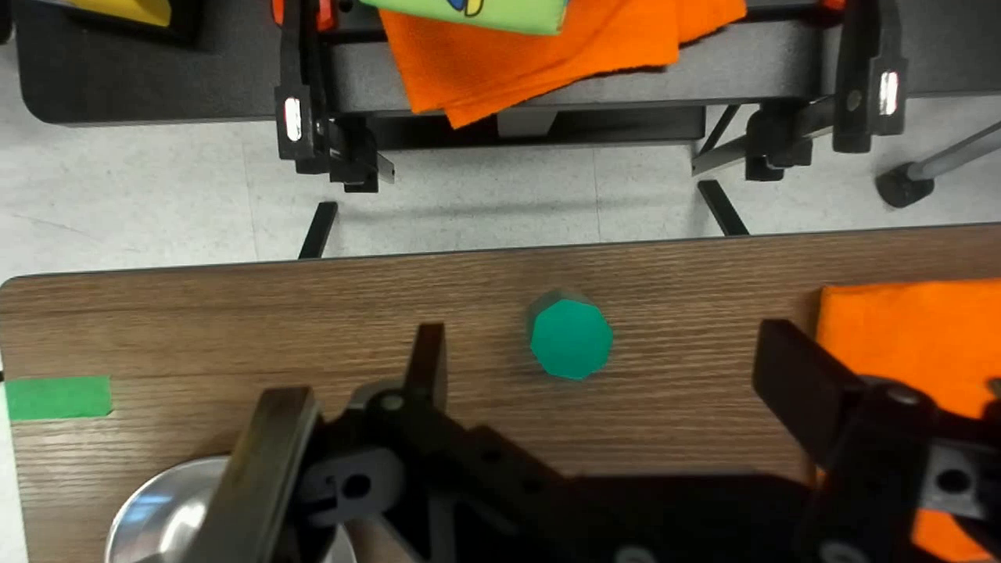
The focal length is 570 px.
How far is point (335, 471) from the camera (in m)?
0.11
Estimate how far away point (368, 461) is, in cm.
11.2
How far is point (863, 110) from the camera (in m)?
0.26
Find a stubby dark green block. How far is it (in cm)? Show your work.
Position in the image: (568, 325)
Edges: (535, 354), (601, 313)
Size in the image = √((601 − 535)² + (354 − 313)²) = 78 px
True size ≈ 3.9 cm
Distance from the camera = focal length × true size / size in the image = 570 × 3.9 / 78 = 28.5 cm
